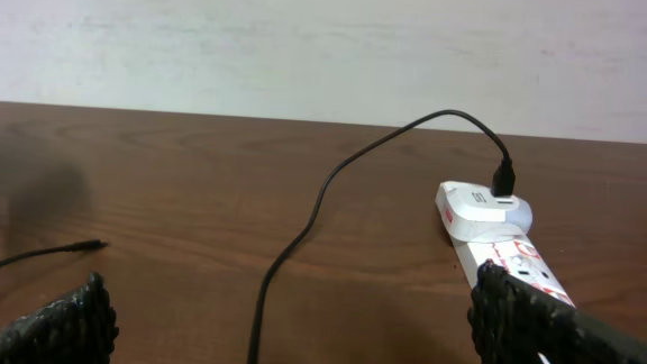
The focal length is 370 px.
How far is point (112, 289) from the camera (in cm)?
30.7
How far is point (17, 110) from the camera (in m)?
0.648
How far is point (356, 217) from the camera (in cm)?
39.2
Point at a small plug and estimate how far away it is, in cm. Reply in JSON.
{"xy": [503, 179], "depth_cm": 32.7}
